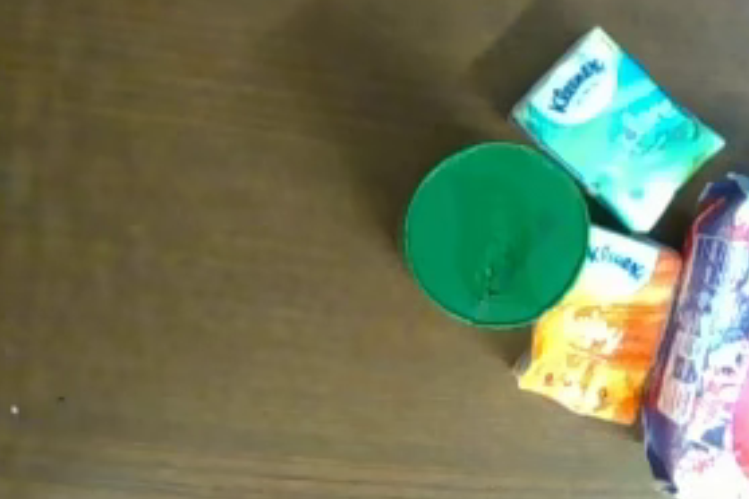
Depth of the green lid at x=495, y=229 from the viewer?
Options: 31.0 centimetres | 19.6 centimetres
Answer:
31.0 centimetres
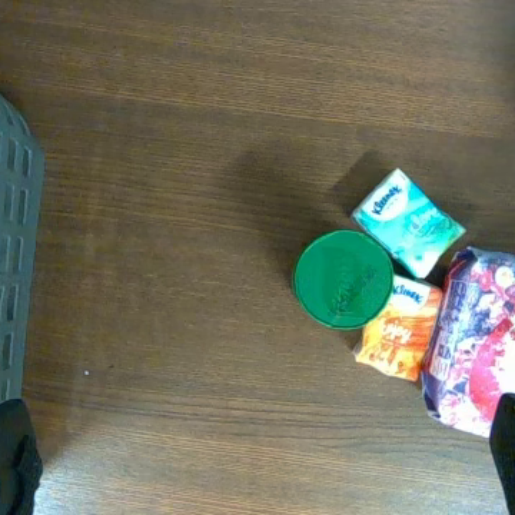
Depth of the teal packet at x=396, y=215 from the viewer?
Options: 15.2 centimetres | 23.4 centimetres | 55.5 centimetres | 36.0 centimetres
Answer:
36.0 centimetres
